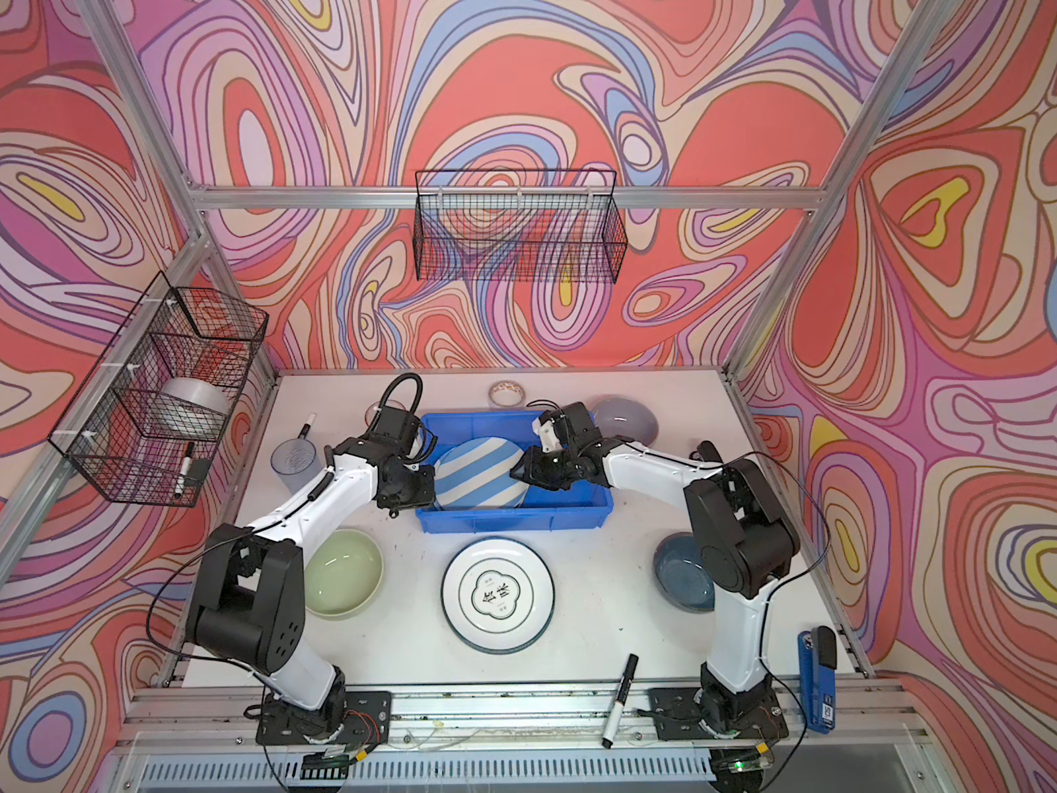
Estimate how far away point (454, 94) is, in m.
0.83
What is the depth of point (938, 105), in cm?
72.8
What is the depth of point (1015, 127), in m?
0.61
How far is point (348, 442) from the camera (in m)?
0.66
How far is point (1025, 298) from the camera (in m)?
0.60
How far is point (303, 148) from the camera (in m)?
0.88
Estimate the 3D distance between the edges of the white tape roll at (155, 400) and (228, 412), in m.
0.10
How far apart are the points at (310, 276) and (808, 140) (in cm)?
100.6
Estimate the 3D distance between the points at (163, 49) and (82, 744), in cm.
102.7
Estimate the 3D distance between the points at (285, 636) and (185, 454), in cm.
42.6
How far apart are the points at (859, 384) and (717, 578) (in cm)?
55.6
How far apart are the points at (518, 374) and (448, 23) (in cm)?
72.7
